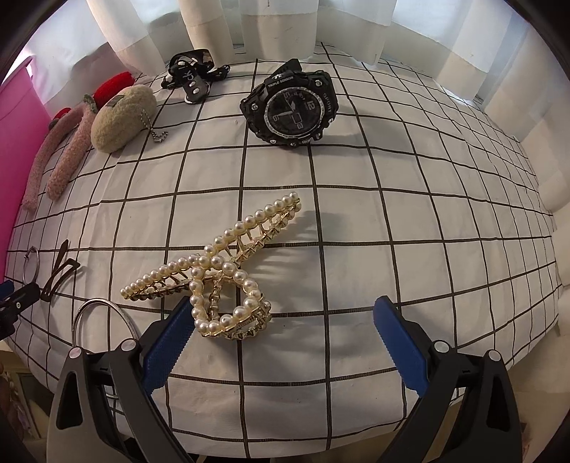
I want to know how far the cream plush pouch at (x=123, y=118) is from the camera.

Somewhere near 4.9in.

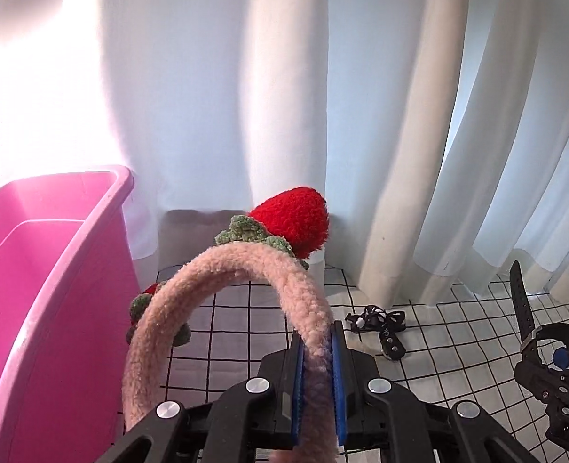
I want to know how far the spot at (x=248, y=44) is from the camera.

Somewhere near 9.7in.

